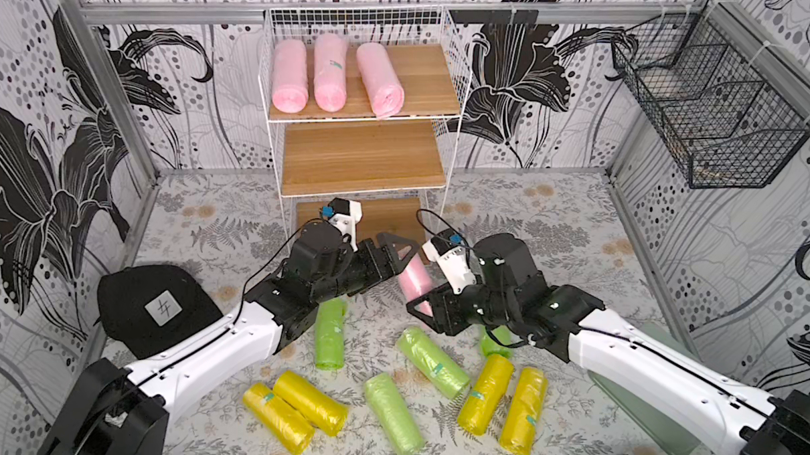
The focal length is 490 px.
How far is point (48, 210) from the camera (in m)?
0.876
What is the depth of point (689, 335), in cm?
100.2
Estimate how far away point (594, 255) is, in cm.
107.3
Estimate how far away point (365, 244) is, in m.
0.710
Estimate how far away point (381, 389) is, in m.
0.851
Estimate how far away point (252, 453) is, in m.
0.823
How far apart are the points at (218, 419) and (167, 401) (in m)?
0.446
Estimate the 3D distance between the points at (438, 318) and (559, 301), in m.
0.185
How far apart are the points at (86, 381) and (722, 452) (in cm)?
58.2
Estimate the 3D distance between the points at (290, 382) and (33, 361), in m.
0.442
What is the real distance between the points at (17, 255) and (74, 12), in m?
0.461
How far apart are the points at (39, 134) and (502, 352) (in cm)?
90.2
